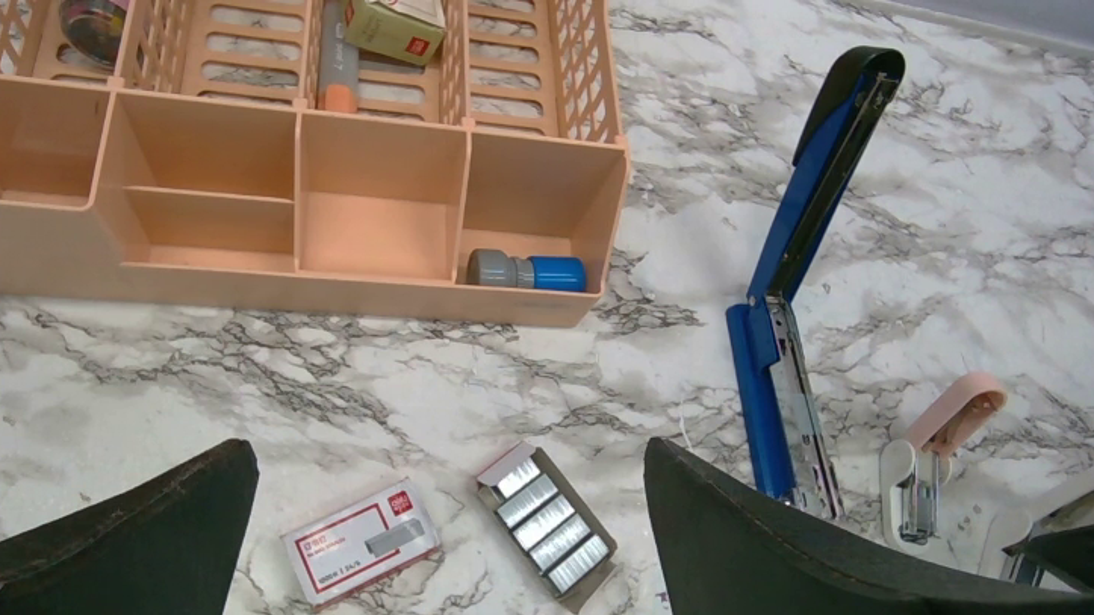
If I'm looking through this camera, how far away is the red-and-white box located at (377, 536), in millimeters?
It's roughly 315 mm from the lens.

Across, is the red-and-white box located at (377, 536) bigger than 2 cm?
Yes.

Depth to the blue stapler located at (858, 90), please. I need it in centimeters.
Its depth is about 32.2 cm.

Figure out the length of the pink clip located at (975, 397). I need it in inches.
It measures roughly 2.2 in.

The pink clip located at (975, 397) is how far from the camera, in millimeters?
Looks like 361 mm.

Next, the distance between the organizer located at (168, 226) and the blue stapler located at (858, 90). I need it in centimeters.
roughly 35.2 cm

